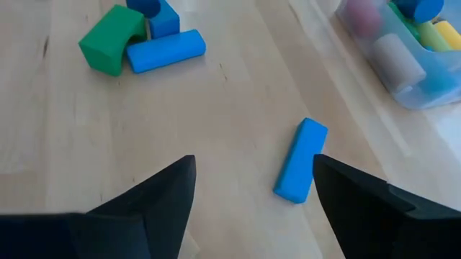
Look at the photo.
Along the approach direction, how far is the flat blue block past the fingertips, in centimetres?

8.1

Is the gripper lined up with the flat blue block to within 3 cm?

No

